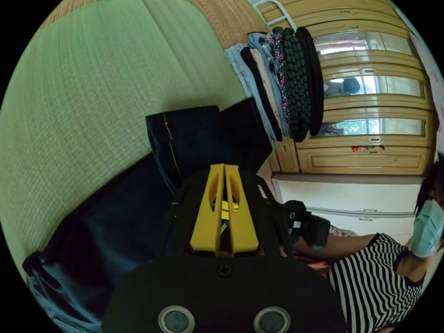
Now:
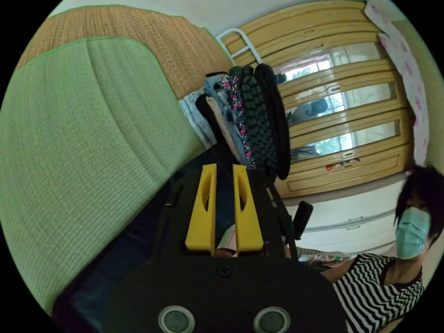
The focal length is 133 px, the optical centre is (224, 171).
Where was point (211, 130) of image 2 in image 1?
[253, 79]
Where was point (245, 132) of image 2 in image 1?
[284, 82]
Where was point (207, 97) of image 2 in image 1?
[251, 49]
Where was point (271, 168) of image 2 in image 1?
[304, 121]
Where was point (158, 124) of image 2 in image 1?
[208, 63]
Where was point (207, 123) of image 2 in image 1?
[250, 72]
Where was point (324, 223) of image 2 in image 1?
[339, 207]
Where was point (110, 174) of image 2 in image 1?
[167, 91]
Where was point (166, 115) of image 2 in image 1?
[215, 59]
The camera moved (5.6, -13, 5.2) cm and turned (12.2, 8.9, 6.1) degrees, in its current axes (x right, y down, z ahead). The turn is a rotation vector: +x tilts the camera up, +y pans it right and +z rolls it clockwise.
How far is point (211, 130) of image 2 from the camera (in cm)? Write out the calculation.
In image 1: (253, 79)
Lens distortion: too large to triangulate
Depth by eye ~ 50.3 cm
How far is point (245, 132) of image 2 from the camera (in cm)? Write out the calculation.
In image 1: (284, 82)
Lens distortion: too large to triangulate
Depth by eye ~ 48.5 cm
